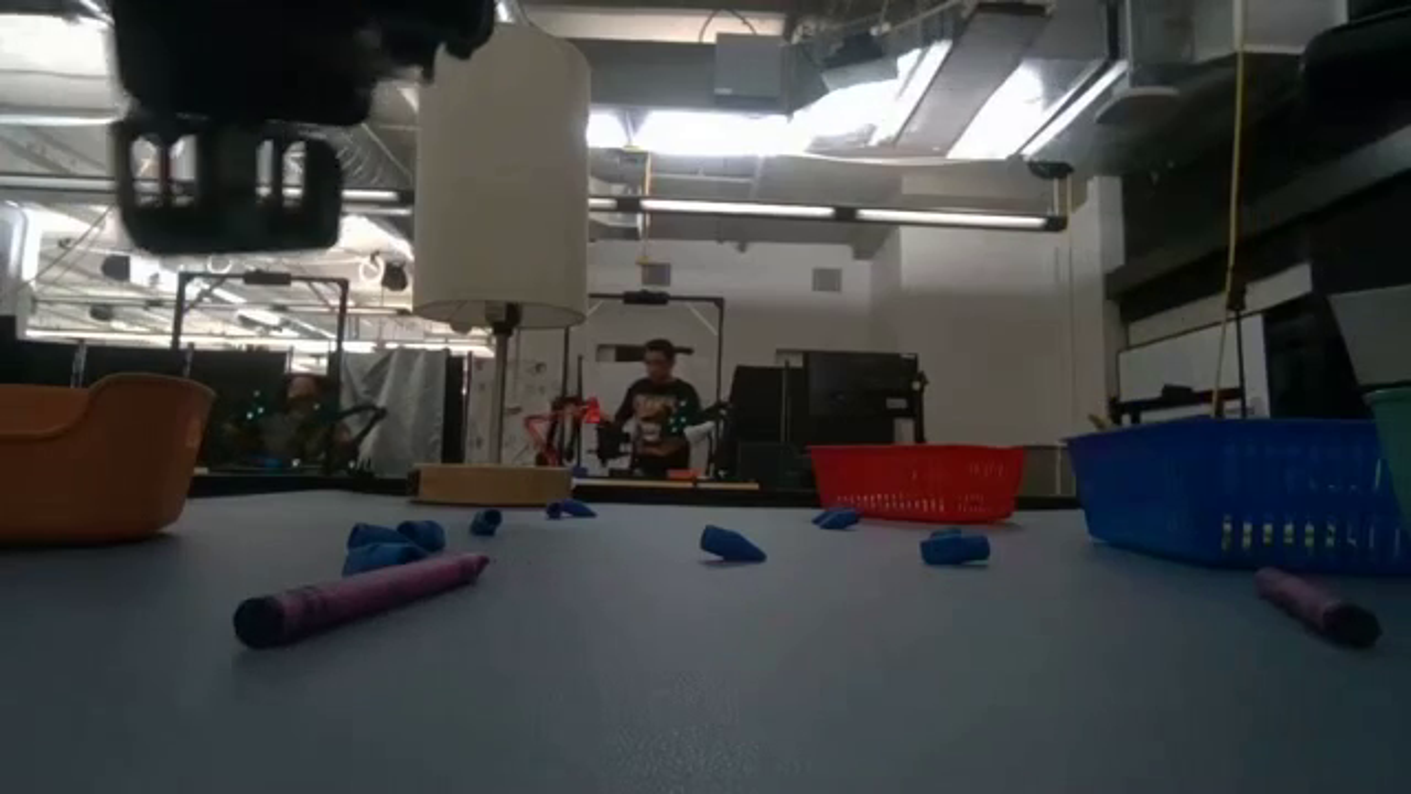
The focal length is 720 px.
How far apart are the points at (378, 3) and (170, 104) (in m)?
0.077
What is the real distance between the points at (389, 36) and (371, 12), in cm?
1.1
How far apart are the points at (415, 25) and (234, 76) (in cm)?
7.1
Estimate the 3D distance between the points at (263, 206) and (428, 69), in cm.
7.1
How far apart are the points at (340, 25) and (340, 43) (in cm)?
3.5
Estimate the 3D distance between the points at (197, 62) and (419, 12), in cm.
9.1
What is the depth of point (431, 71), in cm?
24.6
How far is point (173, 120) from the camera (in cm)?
19.7
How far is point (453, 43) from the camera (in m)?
0.236
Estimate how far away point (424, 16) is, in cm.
23.0
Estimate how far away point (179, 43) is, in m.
0.156
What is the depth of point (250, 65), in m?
0.151
